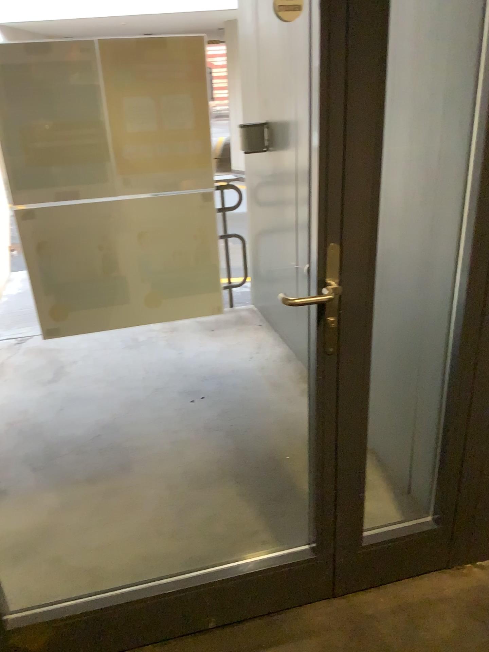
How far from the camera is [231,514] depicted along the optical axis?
6.83 feet

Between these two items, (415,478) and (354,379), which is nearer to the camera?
(354,379)

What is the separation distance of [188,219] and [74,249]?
0.26 meters

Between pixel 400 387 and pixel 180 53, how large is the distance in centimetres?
142

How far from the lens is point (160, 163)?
1163 mm

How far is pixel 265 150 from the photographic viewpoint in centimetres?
297

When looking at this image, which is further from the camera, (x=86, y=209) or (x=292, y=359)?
(x=292, y=359)

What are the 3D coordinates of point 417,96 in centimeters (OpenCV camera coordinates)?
(53, -67, 164)

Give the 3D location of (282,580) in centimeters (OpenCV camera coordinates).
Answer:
(12, 80, 165)

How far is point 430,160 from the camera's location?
1.62 metres

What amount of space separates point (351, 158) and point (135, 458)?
173 cm

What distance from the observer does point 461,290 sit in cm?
150

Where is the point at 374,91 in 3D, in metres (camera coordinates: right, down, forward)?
(0.28, -0.48, 1.15)

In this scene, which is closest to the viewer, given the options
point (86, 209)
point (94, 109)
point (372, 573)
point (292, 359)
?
point (94, 109)

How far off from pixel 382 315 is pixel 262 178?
1346 millimetres

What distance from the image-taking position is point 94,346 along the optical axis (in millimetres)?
3422

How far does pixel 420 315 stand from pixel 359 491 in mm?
633

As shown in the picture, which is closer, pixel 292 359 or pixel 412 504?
pixel 412 504

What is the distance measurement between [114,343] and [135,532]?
164cm

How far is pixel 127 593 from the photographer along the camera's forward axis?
154 centimetres

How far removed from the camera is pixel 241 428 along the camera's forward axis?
261 cm

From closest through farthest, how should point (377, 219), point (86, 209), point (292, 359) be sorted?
point (86, 209), point (377, 219), point (292, 359)

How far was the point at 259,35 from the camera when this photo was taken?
2.78m
